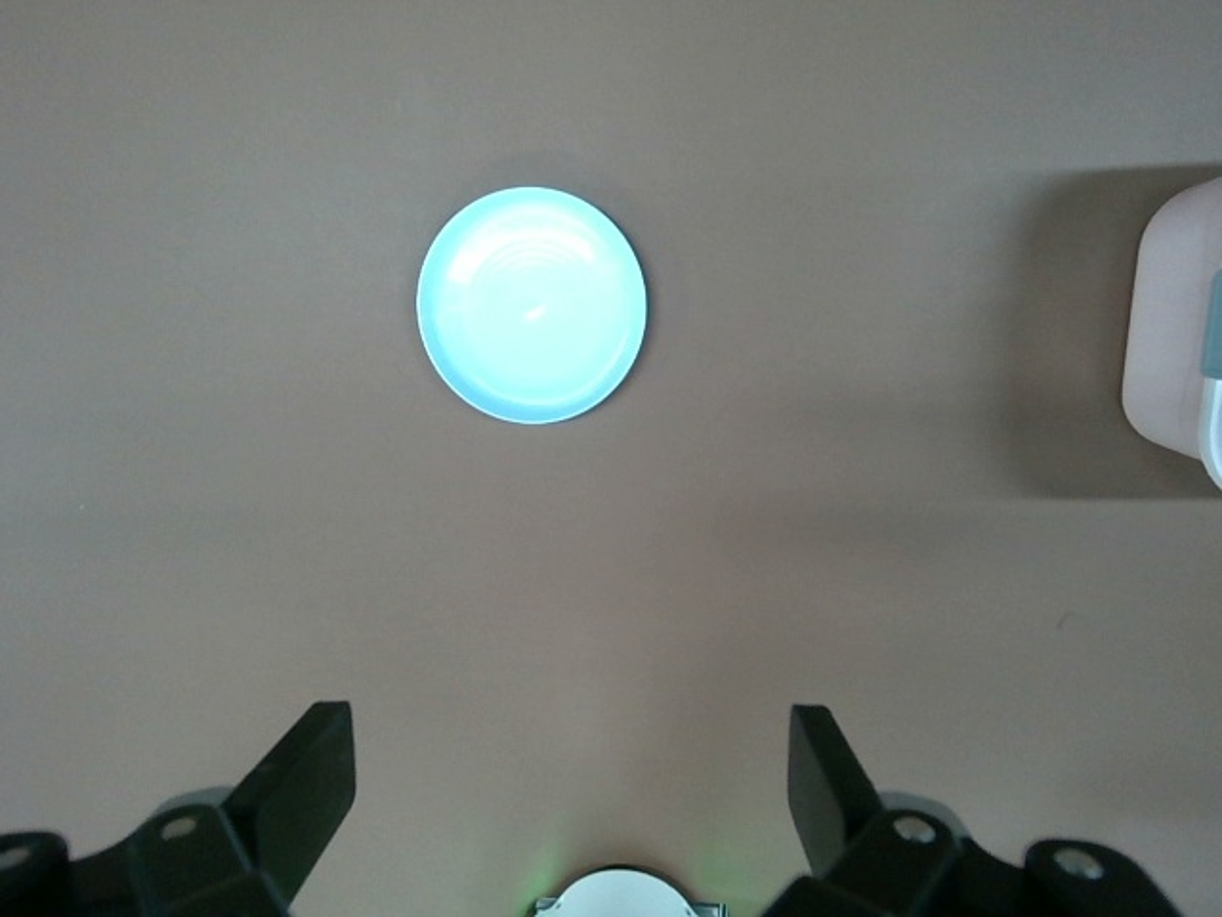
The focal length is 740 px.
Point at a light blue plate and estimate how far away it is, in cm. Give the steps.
Location: (531, 285)
Opposite edges: (531, 188), (531, 423)
Span in the image = 423 − 188 = 235 px
True span ≈ 18.5 cm
Depth = focal length × true span ÷ span in the image = 740 × 18.5 ÷ 235 = 58.3 cm
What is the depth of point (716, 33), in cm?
55.6
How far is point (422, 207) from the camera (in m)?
0.598
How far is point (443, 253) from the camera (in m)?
0.591
